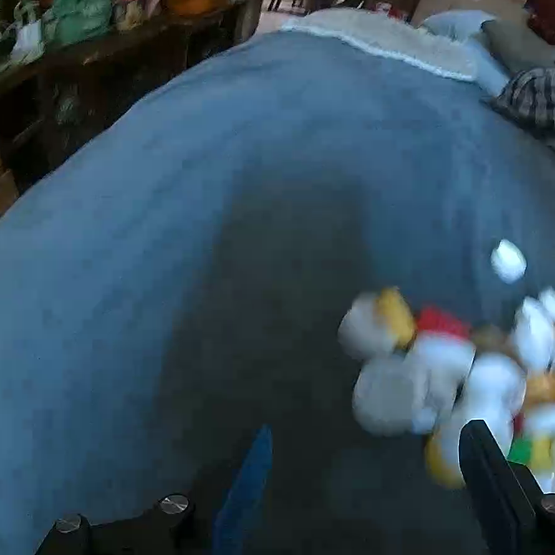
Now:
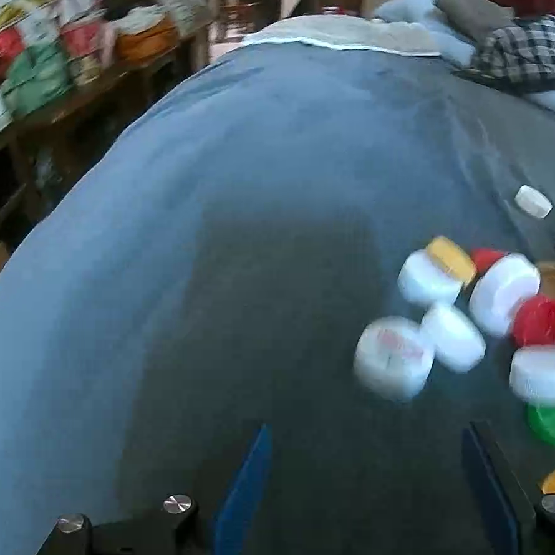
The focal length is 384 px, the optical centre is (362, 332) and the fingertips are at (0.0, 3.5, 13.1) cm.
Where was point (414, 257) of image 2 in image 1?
[359, 304]
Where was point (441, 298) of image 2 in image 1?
[377, 352]
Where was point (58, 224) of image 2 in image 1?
[63, 184]
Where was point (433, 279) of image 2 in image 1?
[371, 332]
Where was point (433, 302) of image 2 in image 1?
[369, 355]
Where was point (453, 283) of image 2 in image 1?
[388, 341]
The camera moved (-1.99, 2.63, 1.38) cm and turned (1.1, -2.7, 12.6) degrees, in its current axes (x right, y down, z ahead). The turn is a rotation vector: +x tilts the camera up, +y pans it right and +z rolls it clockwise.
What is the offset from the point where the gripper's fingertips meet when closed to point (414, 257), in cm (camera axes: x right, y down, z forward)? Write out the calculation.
Same point in image 1: (359, 304)
Lens distortion: small
Without the rotation = (359, 304) rotated by (-1.1, 2.7, -12.6) degrees = (372, 311)
Parallax in y = 311 - 257 = 54 px
Pixels from centre = 311 - 332 = -21 px
Depth = (focal length * move down - pixels from centre * move ahead) / parallax = (384 * 2.63 - (-21) * 1.38) / 54 = (1009.92 - (-28.98)) / 54 = 1038.9 / 54 = 19.2 cm
Right of the camera = (x - centre x) * depth / focal length = (414 - 362) * 19.2 / 384 = 2.6 cm
Down from the camera = (y - centre y) * depth / focal length = (257 - 332) * 19.2 / 384 = -3.8 cm
From the fingertips = (right, down, depth) - fingertips = (2.6, -3.8, 19.2) - (0.0, 3.5, 13.1) = (2.6, -7.3, 6.1) cm
Between the fingers? no
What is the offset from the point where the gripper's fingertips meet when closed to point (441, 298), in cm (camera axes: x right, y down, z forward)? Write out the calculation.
Same point in image 1: (377, 352)
Lens distortion: small
Without the rotation = (377, 352) rotated by (-1.1, 2.7, -12.6) degrees = (400, 354)
Parallax in y = 354 - 298 = 56 px
Pixels from centre = 354 - 332 = 22 px
Depth = (focal length * move down - pixels from centre * move ahead) / parallax = (384 * 2.63 - 22 * 1.38) / 56 = (1009.92 - 30.36) / 56 = 979.56 / 56 = 17.5 cm
Right of the camera = (x - centre x) * depth / focal length = (441 - 362) * 17.5 / 384 = 3.6 cm
Down from the camera = (y - centre y) * depth / focal length = (298 - 332) * 17.5 / 384 = -1.5 cm
From the fingertips = (right, down, depth) - fingertips = (3.6, -1.5, 17.5) - (0.0, 3.5, 13.1) = (3.6, -5.0, 4.4) cm
Between the fingers? no
